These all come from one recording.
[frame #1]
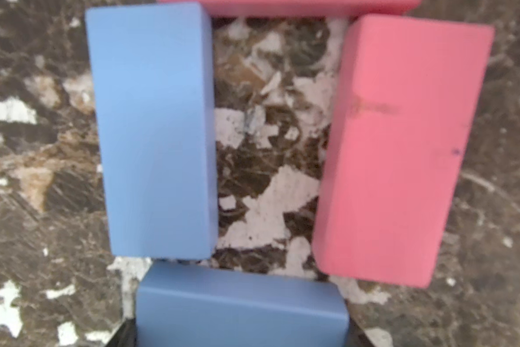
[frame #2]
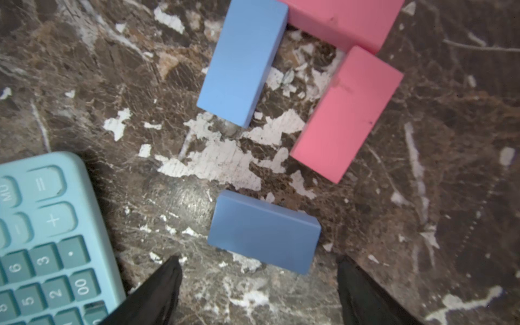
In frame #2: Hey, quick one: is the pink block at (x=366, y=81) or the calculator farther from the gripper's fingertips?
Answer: calculator
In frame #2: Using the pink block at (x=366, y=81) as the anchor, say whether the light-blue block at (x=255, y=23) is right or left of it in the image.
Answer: left
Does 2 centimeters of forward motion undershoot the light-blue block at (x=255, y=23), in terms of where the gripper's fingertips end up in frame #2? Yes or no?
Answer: Yes
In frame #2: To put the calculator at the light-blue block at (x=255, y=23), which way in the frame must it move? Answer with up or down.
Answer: up
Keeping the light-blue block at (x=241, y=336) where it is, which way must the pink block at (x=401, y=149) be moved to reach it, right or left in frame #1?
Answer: left
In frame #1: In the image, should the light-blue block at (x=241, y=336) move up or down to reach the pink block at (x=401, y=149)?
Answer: up
